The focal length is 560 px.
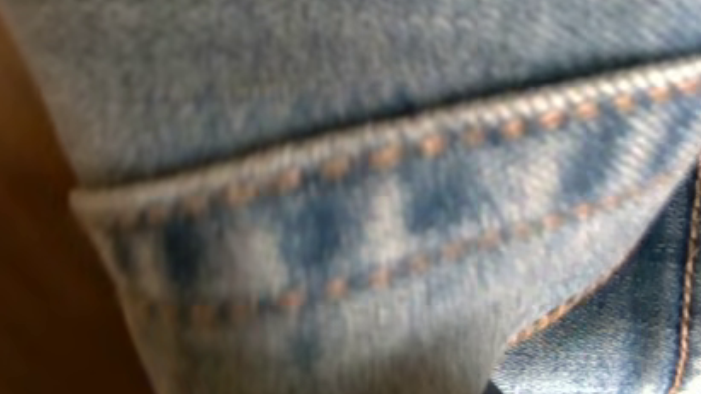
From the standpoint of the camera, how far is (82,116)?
0.066 m

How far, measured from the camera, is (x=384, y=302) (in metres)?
0.068

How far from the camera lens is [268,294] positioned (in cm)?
6.5

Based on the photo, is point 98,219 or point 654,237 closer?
point 98,219

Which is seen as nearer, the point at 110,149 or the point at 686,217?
the point at 110,149

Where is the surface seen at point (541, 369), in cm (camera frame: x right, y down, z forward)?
(4.3, 3.9, 12.5)

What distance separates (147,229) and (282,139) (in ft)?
0.062

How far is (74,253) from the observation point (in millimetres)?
80

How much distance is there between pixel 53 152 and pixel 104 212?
1.6 centimetres

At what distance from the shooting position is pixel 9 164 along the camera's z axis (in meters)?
0.073

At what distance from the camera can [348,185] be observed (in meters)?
0.064

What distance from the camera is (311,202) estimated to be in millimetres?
64

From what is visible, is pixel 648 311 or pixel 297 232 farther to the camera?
pixel 648 311

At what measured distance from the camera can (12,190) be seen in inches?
2.92

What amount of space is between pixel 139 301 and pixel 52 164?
23 millimetres

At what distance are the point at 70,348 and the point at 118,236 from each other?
28mm

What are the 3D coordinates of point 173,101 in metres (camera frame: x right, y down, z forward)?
(-0.020, -0.011, 0.064)

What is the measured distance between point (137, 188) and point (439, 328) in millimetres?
41

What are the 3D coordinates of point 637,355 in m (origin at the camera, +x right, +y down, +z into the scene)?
(0.066, 0.037, 0.126)

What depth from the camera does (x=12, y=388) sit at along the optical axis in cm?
8.1

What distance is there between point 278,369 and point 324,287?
0.012 m
